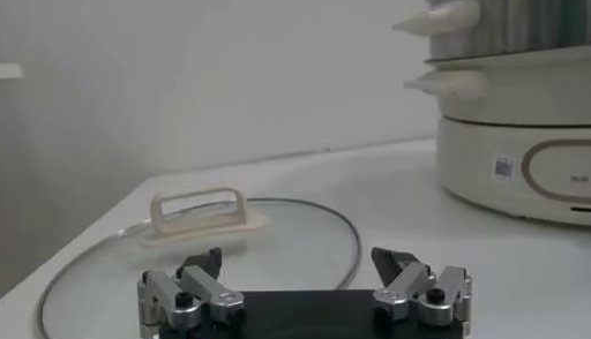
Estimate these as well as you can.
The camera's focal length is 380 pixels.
range to point (x=471, y=180) (centimeters) ... 38.3
point (x=162, y=78) z distance from camera (centimeters) ... 65.7
true distance point (x=29, y=60) to point (x=77, y=39) (centimeters) ... 9.5
point (x=404, y=196) → point (x=162, y=78) length (centimeters) ... 45.8
